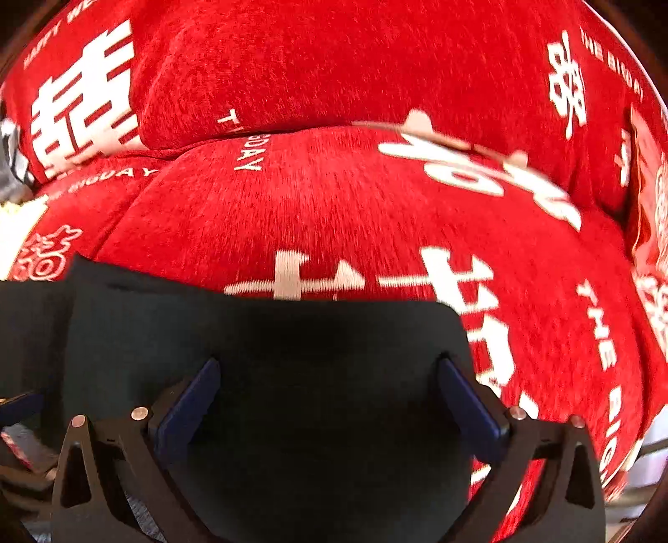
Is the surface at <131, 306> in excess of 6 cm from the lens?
yes
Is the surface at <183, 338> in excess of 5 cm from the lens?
yes
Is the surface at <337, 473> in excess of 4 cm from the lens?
yes
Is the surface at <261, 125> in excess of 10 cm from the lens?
yes
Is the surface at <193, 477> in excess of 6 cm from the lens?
yes
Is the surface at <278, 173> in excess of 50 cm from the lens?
no
